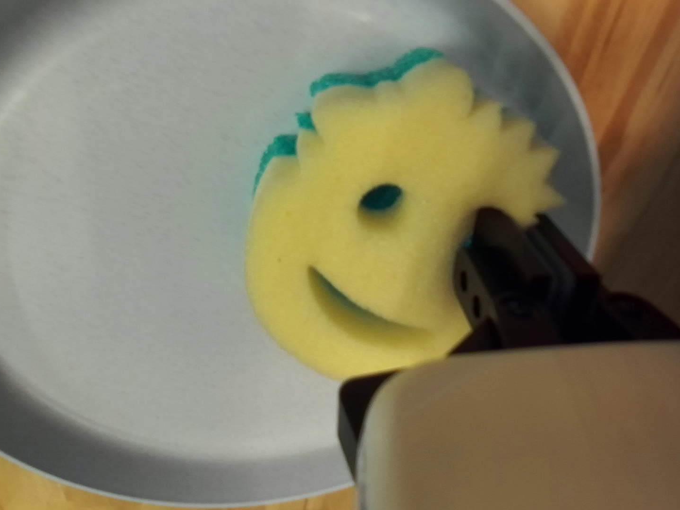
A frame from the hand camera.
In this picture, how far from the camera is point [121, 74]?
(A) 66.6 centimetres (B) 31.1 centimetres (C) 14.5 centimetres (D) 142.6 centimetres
(C)
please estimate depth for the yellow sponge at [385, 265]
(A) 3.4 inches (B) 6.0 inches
(B)
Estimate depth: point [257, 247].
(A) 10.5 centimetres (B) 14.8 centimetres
(B)
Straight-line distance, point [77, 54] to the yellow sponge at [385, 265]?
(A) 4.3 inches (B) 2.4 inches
(A)
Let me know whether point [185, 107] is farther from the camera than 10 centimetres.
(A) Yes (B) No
(A)
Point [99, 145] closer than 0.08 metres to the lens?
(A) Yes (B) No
(B)
